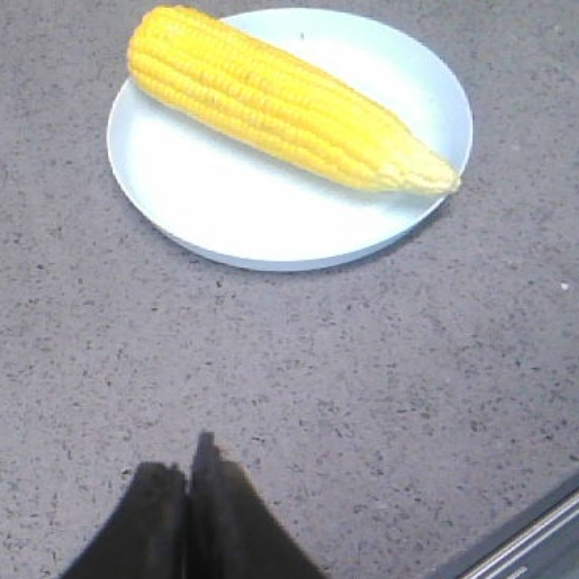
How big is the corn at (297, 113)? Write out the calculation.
Physical span ≈ 17.6 cm
Edges: (134, 36), (456, 188)
Span in pixels = √((456 - 134)² + (188 - 36)²) = 356 px
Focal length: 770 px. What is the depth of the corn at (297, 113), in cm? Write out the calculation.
Depth = focal length · physical span / span in pixels = 770 · 17.6 / 356 = 38.1 cm
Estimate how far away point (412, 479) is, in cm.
30.3
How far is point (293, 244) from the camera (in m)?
0.362
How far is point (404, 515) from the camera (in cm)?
29.5
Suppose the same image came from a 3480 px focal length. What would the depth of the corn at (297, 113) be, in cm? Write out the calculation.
Depth = focal length · physical span / span in pixels = 3480 · 17.6 / 356 = 172.0 cm
